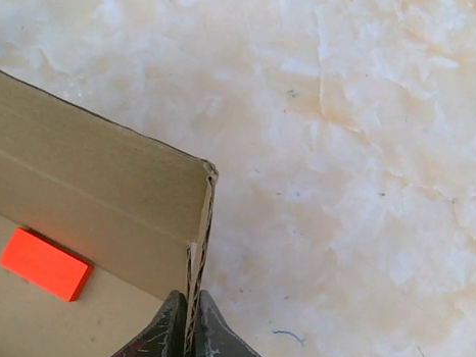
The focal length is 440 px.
Q: Compute the real length of the small red block at (35, 259).
A: around 5.2 cm
Q: To pick up the small red block at (35, 259), how wide is it across?
A: around 2.5 cm
Q: Estimate how far from the lens the small red block at (35, 259) is.
A: around 26.0 cm
